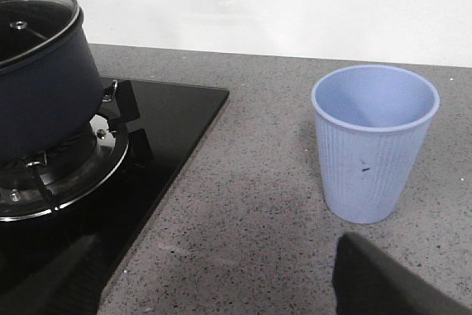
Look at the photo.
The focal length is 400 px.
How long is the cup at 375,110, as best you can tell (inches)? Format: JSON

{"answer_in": 4.8}

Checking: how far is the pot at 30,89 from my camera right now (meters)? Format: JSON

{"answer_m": 0.319}

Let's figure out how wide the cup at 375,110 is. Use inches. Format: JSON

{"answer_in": 2.9}

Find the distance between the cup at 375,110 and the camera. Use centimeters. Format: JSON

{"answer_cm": 31.2}

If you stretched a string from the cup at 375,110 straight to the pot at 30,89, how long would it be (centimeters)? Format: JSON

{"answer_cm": 26.8}

